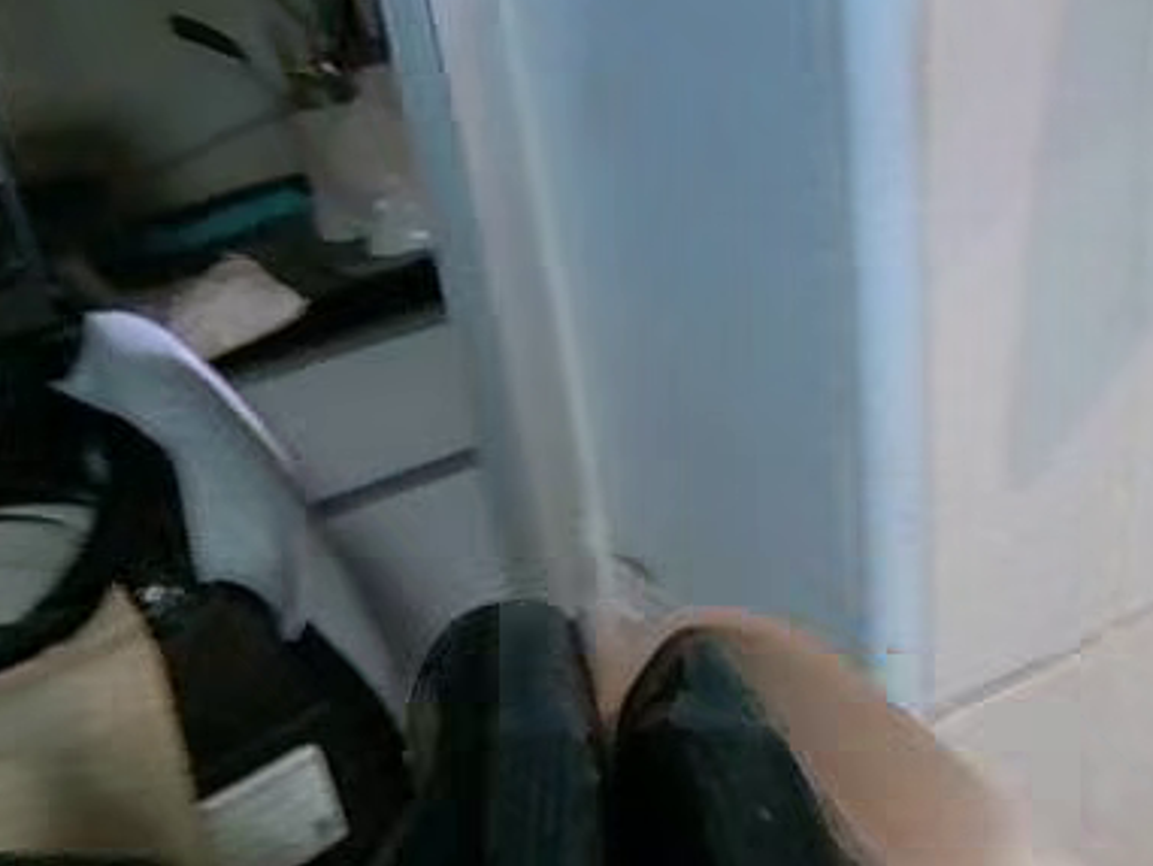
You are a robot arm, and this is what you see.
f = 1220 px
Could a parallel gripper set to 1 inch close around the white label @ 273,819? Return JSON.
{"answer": false}

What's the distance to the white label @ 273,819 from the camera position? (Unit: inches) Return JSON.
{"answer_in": 19}

